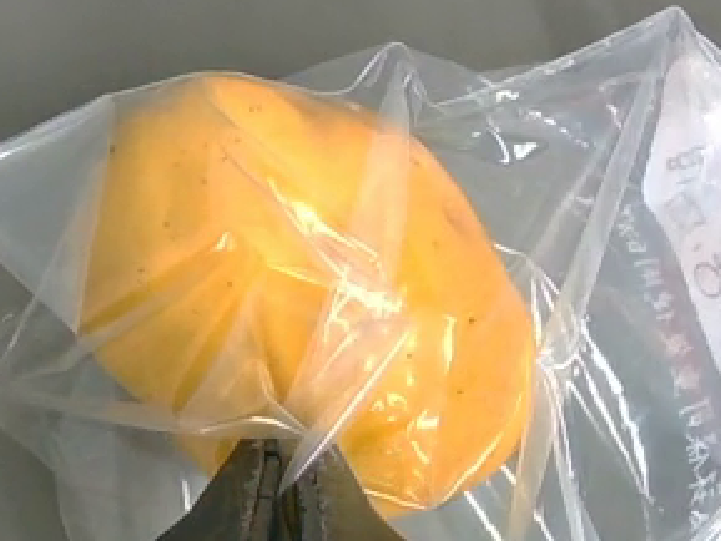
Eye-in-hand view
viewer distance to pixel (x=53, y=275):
155 mm
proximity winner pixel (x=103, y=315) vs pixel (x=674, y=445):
pixel (x=103, y=315)
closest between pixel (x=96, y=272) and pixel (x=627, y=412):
pixel (x=96, y=272)
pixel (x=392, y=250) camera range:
152 mm
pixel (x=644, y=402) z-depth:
240 mm
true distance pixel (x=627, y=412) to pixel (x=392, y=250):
111 mm
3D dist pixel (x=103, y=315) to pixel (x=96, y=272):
7 mm
